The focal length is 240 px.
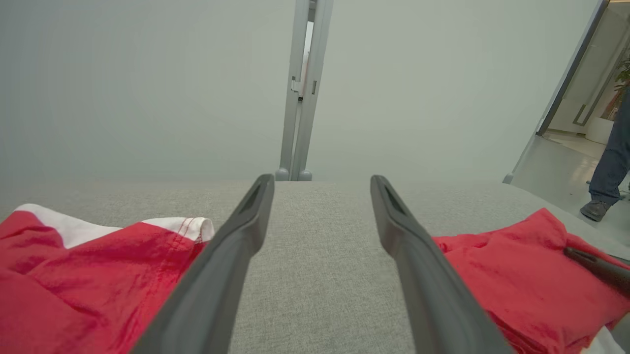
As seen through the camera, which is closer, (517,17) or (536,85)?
(517,17)

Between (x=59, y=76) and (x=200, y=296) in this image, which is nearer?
(x=200, y=296)

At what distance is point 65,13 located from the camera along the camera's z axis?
43.5 centimetres

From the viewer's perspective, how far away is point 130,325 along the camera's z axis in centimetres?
16.2

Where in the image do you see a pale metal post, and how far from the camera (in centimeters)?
(300, 98), 65.1 centimeters

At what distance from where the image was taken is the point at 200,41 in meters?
0.526

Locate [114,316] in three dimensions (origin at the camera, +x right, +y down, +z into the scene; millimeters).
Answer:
(-139, 102, 158)

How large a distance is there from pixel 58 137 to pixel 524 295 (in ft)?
2.889

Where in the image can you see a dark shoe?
(594, 210)

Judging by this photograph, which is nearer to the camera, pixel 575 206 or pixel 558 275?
pixel 558 275

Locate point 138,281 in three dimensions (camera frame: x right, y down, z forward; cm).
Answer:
(-14.0, 8.9, 18.4)

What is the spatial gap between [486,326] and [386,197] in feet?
0.160

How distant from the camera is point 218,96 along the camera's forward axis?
0.589 metres

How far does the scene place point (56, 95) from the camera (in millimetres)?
490

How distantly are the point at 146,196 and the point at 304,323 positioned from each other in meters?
0.271

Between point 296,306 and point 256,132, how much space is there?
0.524 m

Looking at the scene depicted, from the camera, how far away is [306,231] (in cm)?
29.1

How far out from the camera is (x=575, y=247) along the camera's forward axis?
10.89 inches

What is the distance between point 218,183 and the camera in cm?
38.0
